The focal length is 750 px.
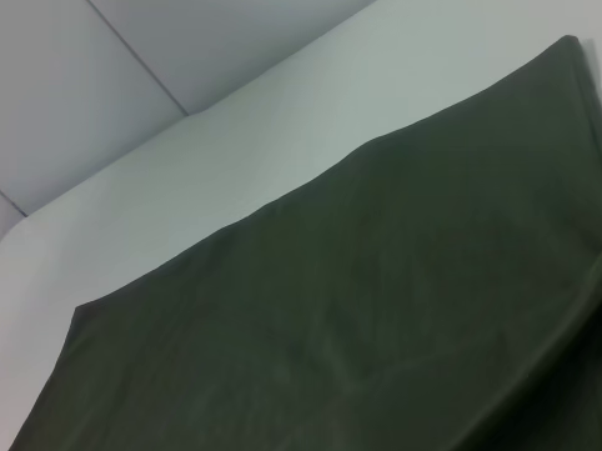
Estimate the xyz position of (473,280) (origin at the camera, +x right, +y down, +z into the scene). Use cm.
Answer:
(9.6, 3.0, 42.1)

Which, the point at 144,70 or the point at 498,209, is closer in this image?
the point at 498,209

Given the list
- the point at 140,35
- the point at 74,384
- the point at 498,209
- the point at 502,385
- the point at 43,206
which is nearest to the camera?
the point at 502,385

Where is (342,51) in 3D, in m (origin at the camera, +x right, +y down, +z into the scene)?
(0.046, -0.193, 0.835)

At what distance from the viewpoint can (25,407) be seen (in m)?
0.68

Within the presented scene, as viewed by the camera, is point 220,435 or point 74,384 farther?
point 74,384

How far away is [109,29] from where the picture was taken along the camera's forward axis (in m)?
0.98

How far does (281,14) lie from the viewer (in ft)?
3.02

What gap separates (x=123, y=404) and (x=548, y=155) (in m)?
0.35

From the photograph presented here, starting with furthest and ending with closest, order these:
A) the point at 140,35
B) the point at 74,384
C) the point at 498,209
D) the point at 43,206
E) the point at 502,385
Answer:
the point at 43,206, the point at 140,35, the point at 74,384, the point at 498,209, the point at 502,385

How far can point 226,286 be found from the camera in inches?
23.83

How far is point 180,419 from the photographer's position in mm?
510

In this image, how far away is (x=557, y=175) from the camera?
440 mm

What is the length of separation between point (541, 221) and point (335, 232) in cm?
17.4

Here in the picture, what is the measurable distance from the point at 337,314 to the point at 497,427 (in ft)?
0.53

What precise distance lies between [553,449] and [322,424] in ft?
0.45

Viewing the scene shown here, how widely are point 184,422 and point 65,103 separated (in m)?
0.70

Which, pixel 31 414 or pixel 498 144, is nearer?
pixel 498 144

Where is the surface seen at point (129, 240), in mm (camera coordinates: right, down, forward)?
(-188, 16, 831)

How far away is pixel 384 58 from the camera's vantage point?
747 millimetres

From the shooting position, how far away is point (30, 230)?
3.778 feet

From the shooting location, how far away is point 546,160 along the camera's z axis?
45.8cm

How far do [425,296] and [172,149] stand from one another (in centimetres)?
61.1
